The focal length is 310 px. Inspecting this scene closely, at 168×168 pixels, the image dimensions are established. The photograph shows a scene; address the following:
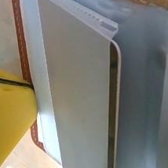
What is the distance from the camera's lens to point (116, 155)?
0.10m

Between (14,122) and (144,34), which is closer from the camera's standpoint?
(144,34)

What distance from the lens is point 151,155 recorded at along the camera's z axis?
10.2cm

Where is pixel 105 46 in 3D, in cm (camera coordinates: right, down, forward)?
(0.6, -1.0, 8.4)

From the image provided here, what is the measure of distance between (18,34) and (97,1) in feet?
0.20

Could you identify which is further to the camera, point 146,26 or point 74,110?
point 74,110

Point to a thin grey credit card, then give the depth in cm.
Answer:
(77,104), 10.8 cm

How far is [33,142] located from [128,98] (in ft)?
0.35

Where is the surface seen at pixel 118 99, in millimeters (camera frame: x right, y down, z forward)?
(10, 4, 87)

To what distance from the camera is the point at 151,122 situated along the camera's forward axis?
3.77 inches

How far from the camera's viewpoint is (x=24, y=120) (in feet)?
0.46

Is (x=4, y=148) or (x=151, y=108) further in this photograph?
(x=4, y=148)

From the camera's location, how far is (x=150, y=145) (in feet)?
0.33

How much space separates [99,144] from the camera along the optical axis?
0.10 m

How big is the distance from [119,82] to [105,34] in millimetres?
13

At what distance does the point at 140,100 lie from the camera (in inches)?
3.64

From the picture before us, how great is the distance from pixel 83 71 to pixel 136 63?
1.9 cm

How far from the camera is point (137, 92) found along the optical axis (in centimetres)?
9.1
